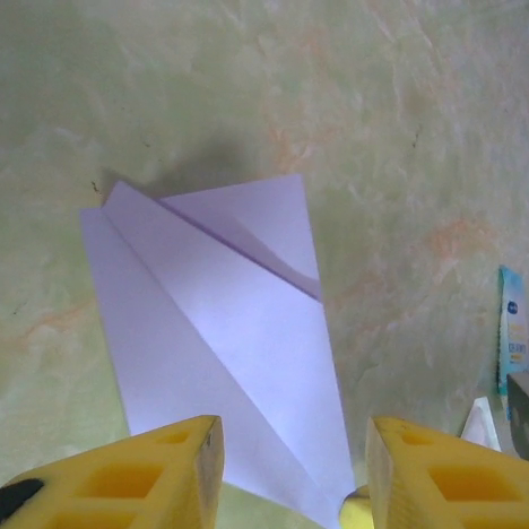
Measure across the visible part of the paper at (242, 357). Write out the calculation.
True size ≈ 9.0 cm
Edges: (117, 379), (329, 342)
Size in the image = sqrt((329 - 117)^2 + (379 - 342)^2) = 215 px
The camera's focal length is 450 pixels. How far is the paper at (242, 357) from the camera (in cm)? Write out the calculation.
Distance from the camera = focal length * true size / size in the image = 450 * 9.0 / 215 = 18.8 cm
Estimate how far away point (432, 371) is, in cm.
39.1
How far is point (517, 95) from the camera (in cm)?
56.6
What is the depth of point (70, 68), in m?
0.164
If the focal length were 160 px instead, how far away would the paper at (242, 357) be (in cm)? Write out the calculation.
Distance from the camera = focal length * true size / size in the image = 160 * 9.0 / 215 = 6.7 cm
